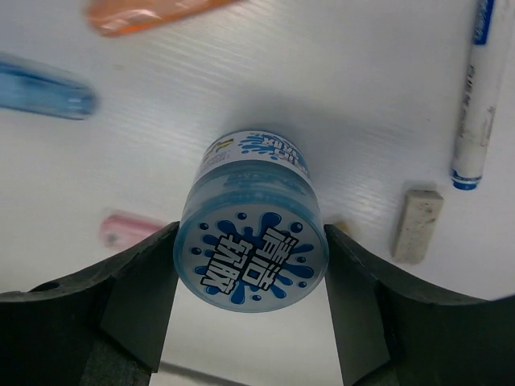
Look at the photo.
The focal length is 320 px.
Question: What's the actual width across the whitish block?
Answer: 2.3 cm.

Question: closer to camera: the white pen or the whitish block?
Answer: The white pen.

